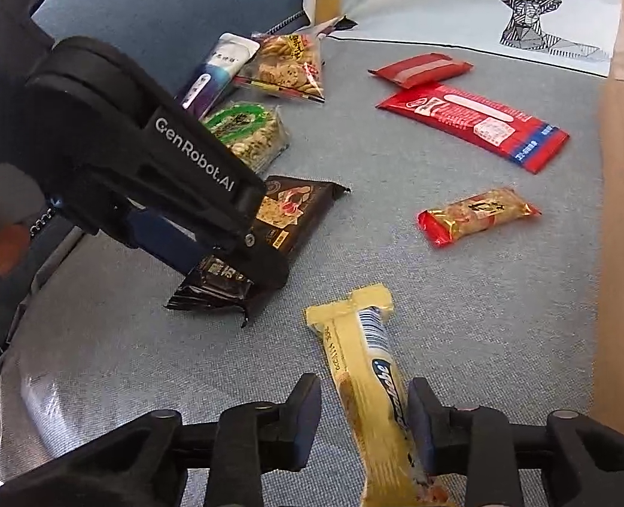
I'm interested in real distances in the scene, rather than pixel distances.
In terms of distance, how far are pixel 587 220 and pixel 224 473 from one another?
0.24 meters

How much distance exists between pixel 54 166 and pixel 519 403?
19.9 cm

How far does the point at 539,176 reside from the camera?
0.858 feet

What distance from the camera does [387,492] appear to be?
110 mm

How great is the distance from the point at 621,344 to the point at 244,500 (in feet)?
0.48

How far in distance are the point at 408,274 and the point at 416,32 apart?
35.7 cm

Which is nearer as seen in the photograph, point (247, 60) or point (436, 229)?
point (436, 229)

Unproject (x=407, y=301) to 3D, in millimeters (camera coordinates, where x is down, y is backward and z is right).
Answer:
(23, -214, 46)

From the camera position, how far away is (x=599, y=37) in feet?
1.27

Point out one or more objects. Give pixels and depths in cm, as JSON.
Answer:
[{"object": "yellow bar", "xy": [370, 371], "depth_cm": 13.6}]

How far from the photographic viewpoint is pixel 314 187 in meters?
0.26

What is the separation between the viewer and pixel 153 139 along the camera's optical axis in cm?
12.0

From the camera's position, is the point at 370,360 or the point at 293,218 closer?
the point at 370,360

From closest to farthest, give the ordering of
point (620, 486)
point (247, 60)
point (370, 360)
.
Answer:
point (620, 486) → point (370, 360) → point (247, 60)

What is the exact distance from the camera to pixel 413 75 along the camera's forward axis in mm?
354

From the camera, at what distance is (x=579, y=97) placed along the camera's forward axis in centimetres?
32.0

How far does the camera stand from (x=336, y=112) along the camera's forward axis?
35.1cm

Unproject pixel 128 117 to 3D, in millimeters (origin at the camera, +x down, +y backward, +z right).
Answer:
(-38, -114, -52)
